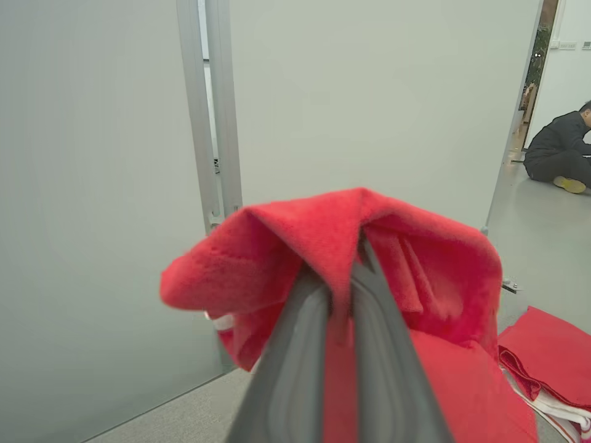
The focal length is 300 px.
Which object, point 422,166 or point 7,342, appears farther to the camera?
point 422,166

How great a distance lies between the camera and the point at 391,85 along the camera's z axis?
681mm

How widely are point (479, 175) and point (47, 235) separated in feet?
3.820

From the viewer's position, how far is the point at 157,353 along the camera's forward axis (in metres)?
0.653

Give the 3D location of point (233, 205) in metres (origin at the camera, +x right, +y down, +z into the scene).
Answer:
(-0.122, -0.033, 0.615)

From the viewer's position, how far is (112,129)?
1.575ft

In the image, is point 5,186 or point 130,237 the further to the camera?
point 130,237

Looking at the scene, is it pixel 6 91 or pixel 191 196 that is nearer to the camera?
pixel 6 91

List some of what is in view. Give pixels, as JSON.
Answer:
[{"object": "garment", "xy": [305, 246]}]

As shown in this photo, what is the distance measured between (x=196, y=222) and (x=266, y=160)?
0.594 ft

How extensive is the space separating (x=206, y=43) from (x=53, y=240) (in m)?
0.395

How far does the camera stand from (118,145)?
49.1 centimetres

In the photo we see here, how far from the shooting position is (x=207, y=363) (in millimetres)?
727

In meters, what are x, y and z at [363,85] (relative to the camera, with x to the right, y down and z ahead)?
(0.151, -0.306, 0.649)

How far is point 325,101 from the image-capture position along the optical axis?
0.621m

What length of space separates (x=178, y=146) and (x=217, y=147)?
66 millimetres

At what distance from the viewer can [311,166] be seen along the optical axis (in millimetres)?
663

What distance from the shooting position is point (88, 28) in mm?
422
